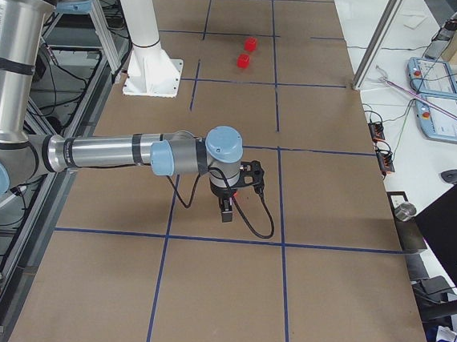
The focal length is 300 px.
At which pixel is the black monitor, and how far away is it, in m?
(450, 227), 0.856 m
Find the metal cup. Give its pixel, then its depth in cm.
(403, 212), 108.4 cm
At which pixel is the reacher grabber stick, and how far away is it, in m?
(386, 78), 1.648 m
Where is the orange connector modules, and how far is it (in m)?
(384, 157), 1.293 m
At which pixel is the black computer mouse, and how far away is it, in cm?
(453, 176), 125.9 cm
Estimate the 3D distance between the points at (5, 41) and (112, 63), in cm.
89.8
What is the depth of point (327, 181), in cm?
115.2
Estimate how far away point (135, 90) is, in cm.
141.8
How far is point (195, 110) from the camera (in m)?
1.361
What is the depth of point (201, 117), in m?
1.341
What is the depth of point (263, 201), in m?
1.104
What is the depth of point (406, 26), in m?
1.949
